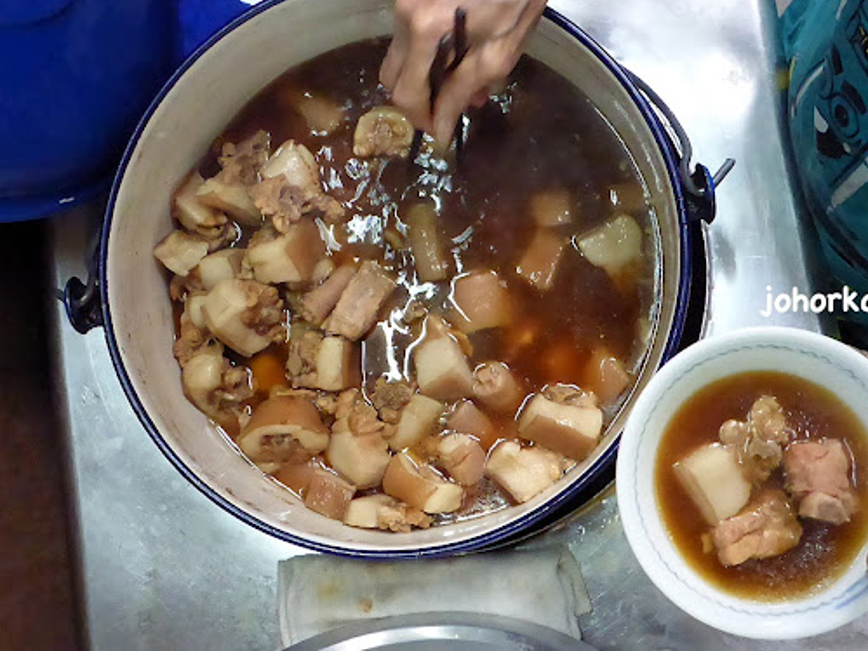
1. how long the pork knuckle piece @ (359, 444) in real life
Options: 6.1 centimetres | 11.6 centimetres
6.1 centimetres
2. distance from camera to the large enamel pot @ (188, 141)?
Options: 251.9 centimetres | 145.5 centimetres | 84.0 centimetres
84.0 centimetres
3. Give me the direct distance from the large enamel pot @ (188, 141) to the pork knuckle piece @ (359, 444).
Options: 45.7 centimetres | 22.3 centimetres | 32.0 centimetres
22.3 centimetres
